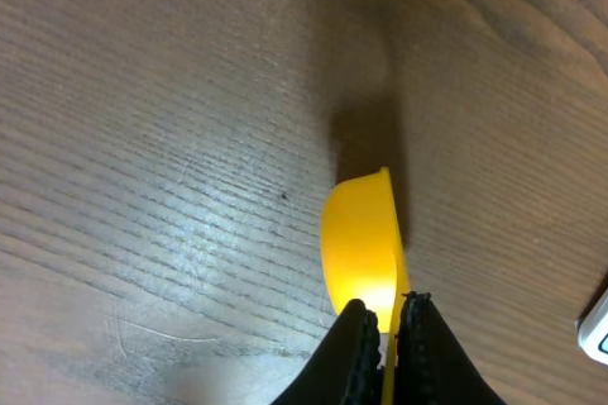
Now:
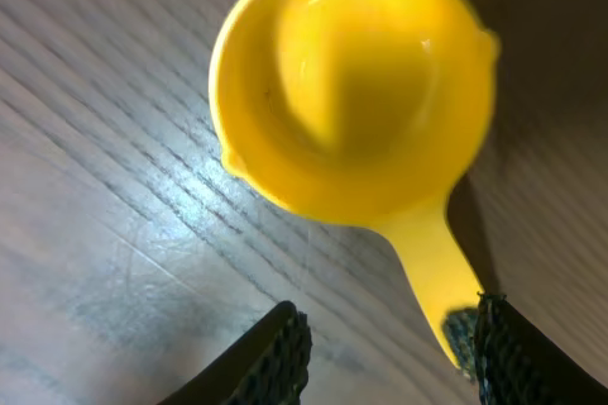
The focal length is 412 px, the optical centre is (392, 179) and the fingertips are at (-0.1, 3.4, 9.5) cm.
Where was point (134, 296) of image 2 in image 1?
[130, 353]
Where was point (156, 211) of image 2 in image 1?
[126, 290]
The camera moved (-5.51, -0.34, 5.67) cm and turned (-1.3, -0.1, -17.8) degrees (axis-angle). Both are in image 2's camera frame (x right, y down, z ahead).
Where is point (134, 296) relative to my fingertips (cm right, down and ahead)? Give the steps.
In image 1: (130, 353)
Lens distortion: small
With the camera's turn undone = (130, 353) rotated by (1.3, 0.1, 17.8) degrees = (94, 255)
Shift in y = 255 - 296 = -41 px
Pixels from centre = 255 - 179 = 76 px
Depth = (focal length * move down - pixels from centre * move ahead) / shift = (412 * (-0.34) - 76 * 5.67) / (-41) = (-140.08 - 430.92) / (-41) = -571 / (-41) = 13.9 cm
Right of the camera = (x - centre x) * depth / focal length = (134 - 392) * 13.9 / 412 = -8.7 cm
Down from the camera = (y - centre y) * depth / focal length = (296 - 179) * 13.9 / 412 = 3.9 cm
From the fingertips = (right, down, depth) - fingertips = (-8.7, 3.9, 13.9) - (-0.1, 3.4, 9.5) = (-8.6, 0.5, 4.4) cm
Is that point where the fingertips would close? no
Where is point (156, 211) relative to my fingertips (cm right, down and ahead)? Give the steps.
In image 1: (126, 290)
Lens distortion: small
With the camera's turn undone = (126, 290) rotated by (1.3, 0.1, 17.8) degrees = (108, 194)
Shift in x = 108 - 156 = -48 px
Pixels from centre = 108 - 392 = -284 px
Depth = (focal length * move right - pixels from centre * move ahead) / shift = (412 * (-5.51) - (-284) * 5.67) / (-48) = (-2270.12 - (-1610.28)) / (-48) = -659.84 / (-48) = 13.7 cm
Right of the camera = (x - centre x) * depth / focal length = (156 - 392) * 13.7 / 412 = -7.8 cm
Down from the camera = (y - centre y) * depth / focal length = (211 - 179) * 13.7 / 412 = 1.1 cm
From the fingertips = (right, down, depth) - fingertips = (-7.8, 1.1, 13.7) - (-0.1, 3.4, 9.5) = (-7.7, -2.3, 4.2) cm
Is that point where the fingertips would close? no
